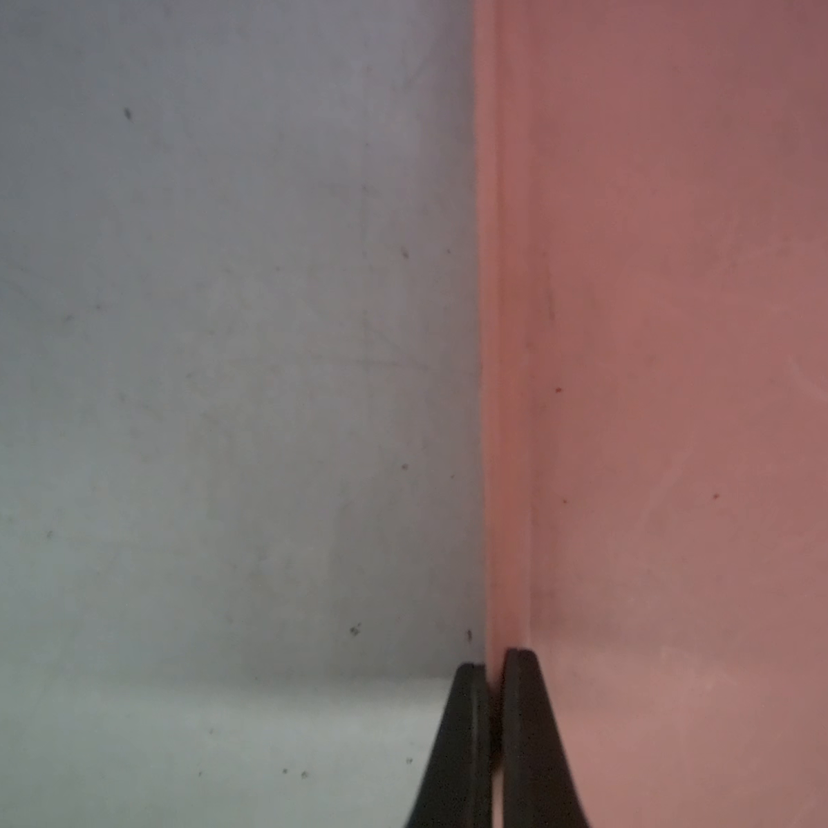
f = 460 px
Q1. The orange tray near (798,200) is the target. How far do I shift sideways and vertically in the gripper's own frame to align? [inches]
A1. right 2.3 in and up 3.3 in

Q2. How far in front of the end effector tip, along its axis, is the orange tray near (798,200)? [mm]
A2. 25 mm

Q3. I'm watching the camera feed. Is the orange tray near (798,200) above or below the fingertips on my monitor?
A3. above

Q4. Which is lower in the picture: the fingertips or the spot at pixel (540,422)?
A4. the fingertips

